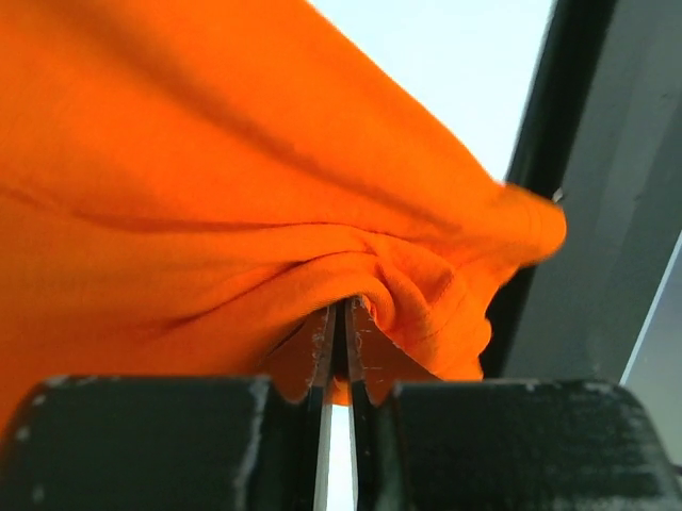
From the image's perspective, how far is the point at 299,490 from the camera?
0.06 meters

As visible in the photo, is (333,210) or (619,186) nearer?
(333,210)

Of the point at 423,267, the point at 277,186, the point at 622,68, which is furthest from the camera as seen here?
the point at 622,68

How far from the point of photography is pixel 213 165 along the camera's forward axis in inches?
4.74

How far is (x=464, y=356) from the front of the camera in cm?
16.2

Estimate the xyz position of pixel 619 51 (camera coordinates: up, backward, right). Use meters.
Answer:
(0.090, -0.180, 0.120)

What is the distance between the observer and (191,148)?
0.384 feet

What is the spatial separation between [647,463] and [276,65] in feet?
0.39

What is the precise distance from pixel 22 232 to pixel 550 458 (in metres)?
0.12

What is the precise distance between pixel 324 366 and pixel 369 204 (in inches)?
2.67

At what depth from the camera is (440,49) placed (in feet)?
0.48

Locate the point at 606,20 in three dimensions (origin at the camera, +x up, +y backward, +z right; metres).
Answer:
(0.100, -0.173, 0.110)

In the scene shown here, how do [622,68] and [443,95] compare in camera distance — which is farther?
[622,68]

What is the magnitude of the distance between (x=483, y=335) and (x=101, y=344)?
13.2 centimetres

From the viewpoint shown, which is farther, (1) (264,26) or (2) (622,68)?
(2) (622,68)

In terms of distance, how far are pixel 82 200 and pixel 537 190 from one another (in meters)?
0.18

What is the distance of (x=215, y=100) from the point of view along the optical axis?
4.48 inches

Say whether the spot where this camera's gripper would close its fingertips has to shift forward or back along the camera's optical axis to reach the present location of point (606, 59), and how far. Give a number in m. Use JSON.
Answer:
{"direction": "forward", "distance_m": 0.029}

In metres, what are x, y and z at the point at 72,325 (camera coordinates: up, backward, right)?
(-0.018, -0.114, -0.075)

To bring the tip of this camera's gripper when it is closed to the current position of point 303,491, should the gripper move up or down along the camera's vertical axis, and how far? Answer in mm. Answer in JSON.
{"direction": "down", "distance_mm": 20}

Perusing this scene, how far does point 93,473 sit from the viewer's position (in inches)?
1.19

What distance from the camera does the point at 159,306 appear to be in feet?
0.40

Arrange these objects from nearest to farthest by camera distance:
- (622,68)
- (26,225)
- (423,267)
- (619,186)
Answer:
1. (26,225)
2. (423,267)
3. (622,68)
4. (619,186)

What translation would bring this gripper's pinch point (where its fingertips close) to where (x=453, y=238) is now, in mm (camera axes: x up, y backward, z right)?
(25, -3, 42)

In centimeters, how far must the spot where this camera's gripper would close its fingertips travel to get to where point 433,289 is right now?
3.5

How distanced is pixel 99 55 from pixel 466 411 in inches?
4.61

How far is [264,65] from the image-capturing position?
0.12 metres
